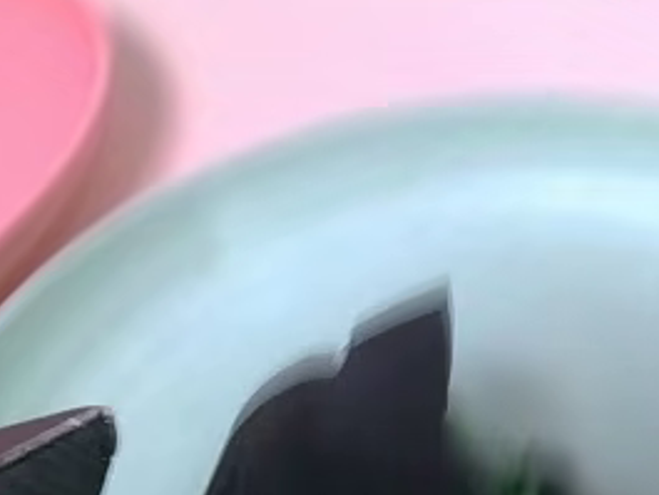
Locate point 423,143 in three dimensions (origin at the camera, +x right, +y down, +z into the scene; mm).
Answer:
(20, -21, 206)

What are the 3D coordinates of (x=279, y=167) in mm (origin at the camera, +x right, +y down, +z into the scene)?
(-10, -16, 202)

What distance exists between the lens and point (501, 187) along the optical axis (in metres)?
0.203

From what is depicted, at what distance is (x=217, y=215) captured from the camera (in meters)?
0.198

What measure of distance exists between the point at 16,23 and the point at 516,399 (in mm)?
174

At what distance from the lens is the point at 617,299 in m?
0.183

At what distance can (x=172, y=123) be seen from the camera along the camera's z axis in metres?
0.243

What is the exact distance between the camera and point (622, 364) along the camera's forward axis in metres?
0.170

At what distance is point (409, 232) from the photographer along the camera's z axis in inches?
7.83

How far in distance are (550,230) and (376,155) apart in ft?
0.127

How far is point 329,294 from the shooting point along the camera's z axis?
7.44 inches

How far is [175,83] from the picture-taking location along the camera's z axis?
0.257 m

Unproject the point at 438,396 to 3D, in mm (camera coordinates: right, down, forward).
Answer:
(13, 18, 117)

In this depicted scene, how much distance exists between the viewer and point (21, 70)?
254 mm
